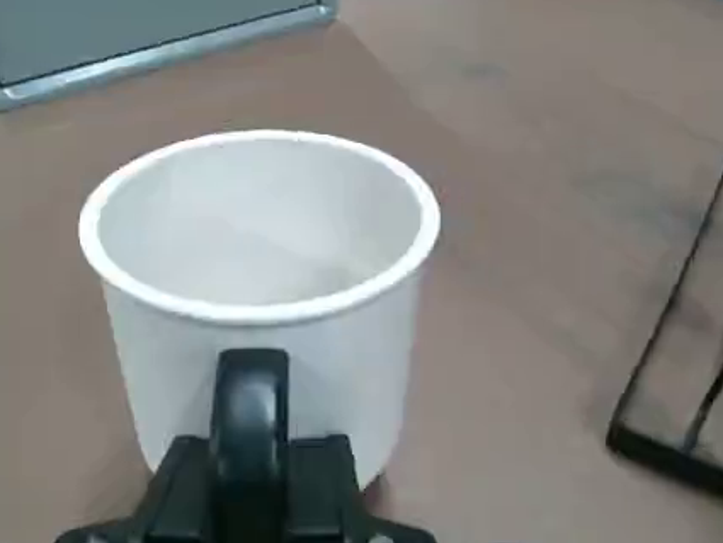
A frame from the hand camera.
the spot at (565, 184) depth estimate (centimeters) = 39.8
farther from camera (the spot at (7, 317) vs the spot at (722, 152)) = spot at (722, 152)
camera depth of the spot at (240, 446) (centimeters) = 11.7
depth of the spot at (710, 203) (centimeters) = 37.5
